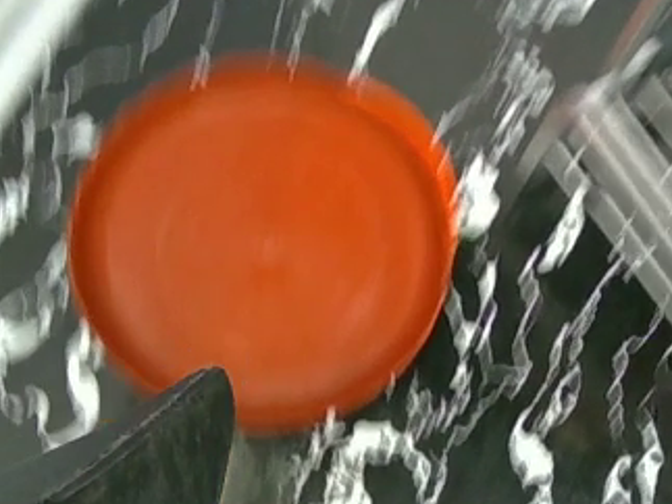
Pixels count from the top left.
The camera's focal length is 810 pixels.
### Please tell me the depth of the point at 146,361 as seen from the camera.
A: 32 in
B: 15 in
B

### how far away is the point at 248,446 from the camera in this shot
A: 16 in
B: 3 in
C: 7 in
A

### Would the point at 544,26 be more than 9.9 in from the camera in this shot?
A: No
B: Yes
B

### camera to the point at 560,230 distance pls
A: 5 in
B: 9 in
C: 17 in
C

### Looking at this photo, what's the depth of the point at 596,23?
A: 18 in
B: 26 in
A

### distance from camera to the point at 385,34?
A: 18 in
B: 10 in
A

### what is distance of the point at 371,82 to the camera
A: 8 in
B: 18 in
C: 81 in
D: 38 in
B

